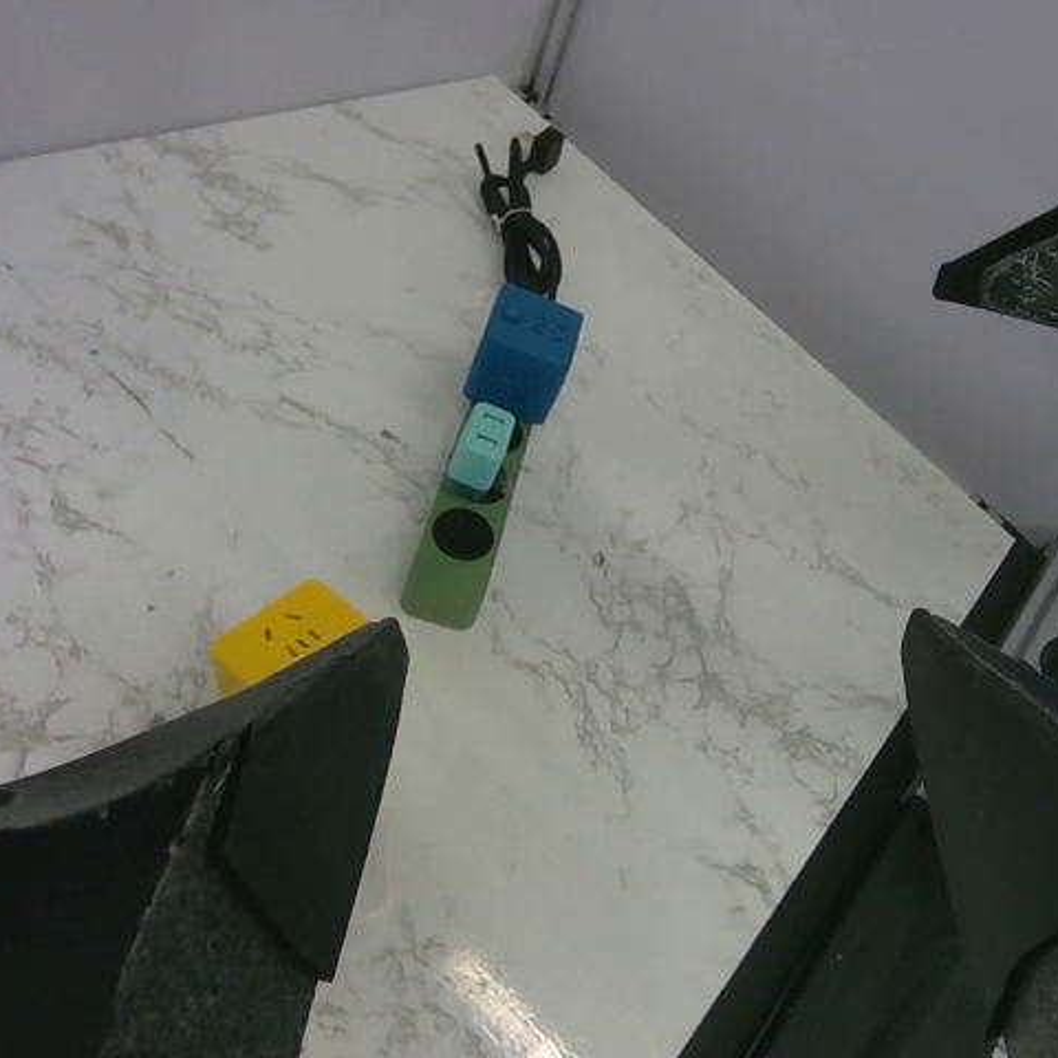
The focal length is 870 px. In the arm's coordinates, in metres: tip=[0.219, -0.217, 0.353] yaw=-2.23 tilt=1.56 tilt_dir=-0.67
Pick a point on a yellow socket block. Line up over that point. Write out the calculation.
Yellow socket block: pixel (307, 618)
Where the gripper would land: (391, 1007)
Gap right in the image ≈ -0.076 m
Gap up in the image ≈ 0.139 m
Image right, in the arm's axes = (cos(yaw), sin(yaw)) = (cos(-2.23), sin(-2.23)) = (-0.612, -0.790)
Image up, in the arm's axes = (-sin(yaw), cos(yaw)) = (0.790, -0.612)
Move = gap right * image right + gap up * image up = -0.076 * (-0.612, -0.790) + 0.139 * (0.790, -0.612) = (0.156, -0.025) m
New position = tip + move = (0.219, -0.217) + (0.156, -0.025) = (0.375, -0.242) m
Distance to move = sqrt(0.156^2 + (-0.025)^2) = 0.158 m
Lined up before moving (within 0.02 m)? 0.158 >= 0.02, so no
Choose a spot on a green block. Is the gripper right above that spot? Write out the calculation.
Green block: pixel (459, 545)
Where the gripper would land: (391, 1007)
Gap right in the image ≈ -0.009 m (measured in the arm's xy plane; from this camera angle, the point appears right of the landing spot)
Gap up in the image ≈ 0.241 m
Image right, in the arm's axes = (cos(yaw), sin(yaw)) = (cos(-2.23), sin(-2.23)) = (-0.612, -0.790)
Image up, in the arm's axes = (-sin(yaw), cos(yaw)) = (0.790, -0.612)
Move = gap right * image right + gap up * image up = -0.009 * (-0.612, -0.790) + 0.241 * (0.790, -0.612) = (0.196, -0.140) m
New position = tip + move = (0.219, -0.217) + (0.196, -0.140) = (0.415, -0.357) m
Distance to move = sqrt(0.196^2 + (-0.140)^2) = 0.241 m
Lined up (within 0.02 m)? 0.241 >= 0.02, so no
